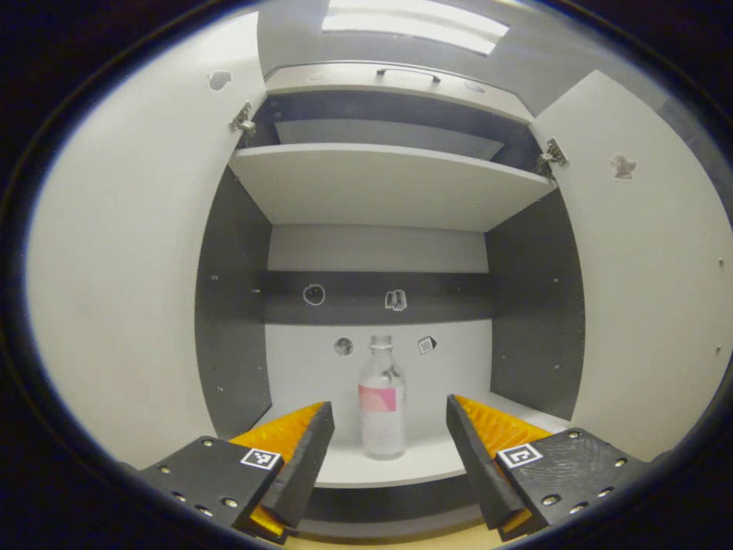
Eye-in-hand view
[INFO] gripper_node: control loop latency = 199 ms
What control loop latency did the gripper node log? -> The gripper node logged a control loop latency of 199 ms.
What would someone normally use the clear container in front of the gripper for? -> It's normally used for holding a drink or other liquid.
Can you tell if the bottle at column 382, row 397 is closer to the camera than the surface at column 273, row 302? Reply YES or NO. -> YES
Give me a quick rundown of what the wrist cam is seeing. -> The gripper is facing an open cabinet with white doors and dark grey inner side walls. A clear bottle stands on the lower surface between the two gripper fingers. A few small stickers are on the back panel and doors, and a bright ceiling light is visible at the top.
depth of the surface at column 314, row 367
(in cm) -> It's roughly 47.7 centimetres from the lens.
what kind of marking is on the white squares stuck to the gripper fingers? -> Black-and-white fiducial-style tag patterns
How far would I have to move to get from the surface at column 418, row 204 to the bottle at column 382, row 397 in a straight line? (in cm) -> About 38.0 centimetres.
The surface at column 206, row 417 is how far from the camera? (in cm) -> I'd say 19.4 centimetres.
